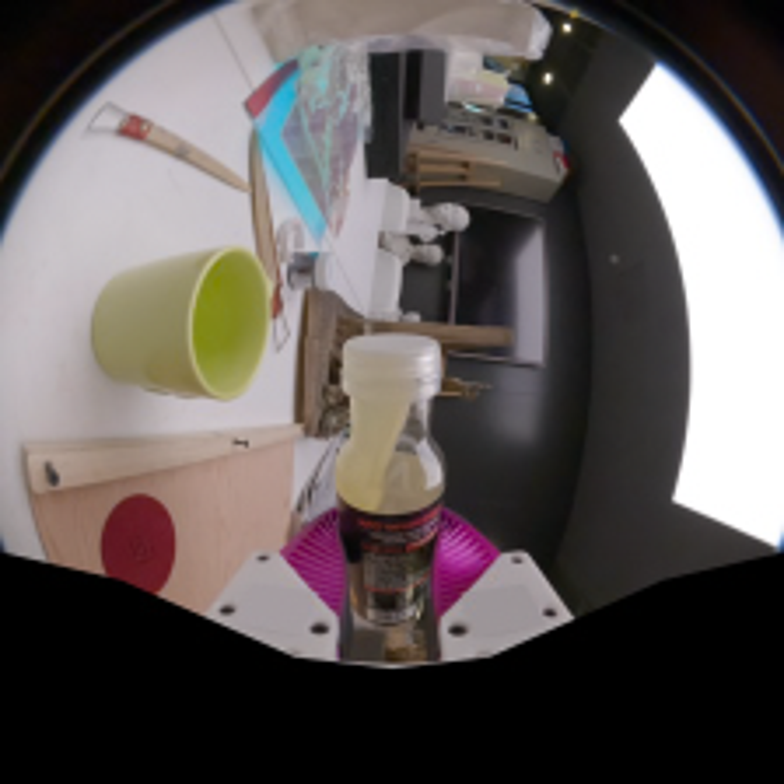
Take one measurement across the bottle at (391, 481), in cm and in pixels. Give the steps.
Actual size ≈ 3.9 cm
Opposite edges: (337, 481), (442, 481)
Size in pixels = 442 - 337 = 105 px
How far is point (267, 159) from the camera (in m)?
0.25
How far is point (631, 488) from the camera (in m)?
1.69
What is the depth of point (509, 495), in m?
2.56
